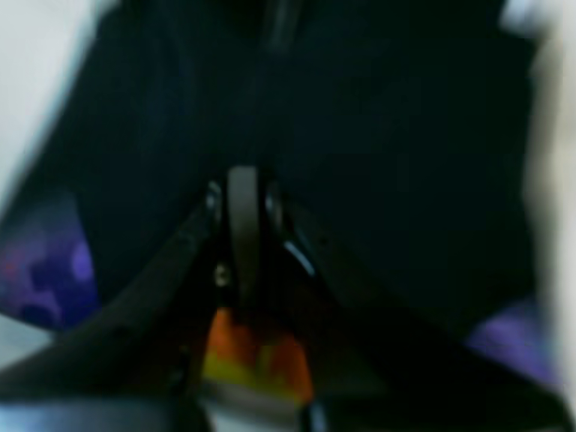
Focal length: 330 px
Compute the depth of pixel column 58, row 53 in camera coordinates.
22.5 centimeters, roughly.

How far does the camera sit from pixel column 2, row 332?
Looks like 16.1 centimeters.

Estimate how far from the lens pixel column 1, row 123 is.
The camera is 20.7 centimeters from pixel column 1, row 123.

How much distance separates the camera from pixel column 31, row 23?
About 23.6 centimeters.

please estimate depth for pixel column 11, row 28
Roughly 23.6 centimeters from the viewpoint.

